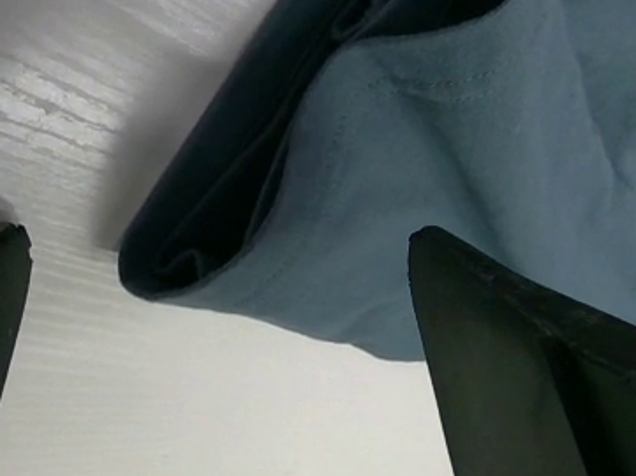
How far does the hand need to go straight ahead to be even with the large dark teal-blue cotton tee?
28 millimetres.

Tell me the sideways distance I'd have to cover to line up with the large dark teal-blue cotton tee.
Right: 67 millimetres.

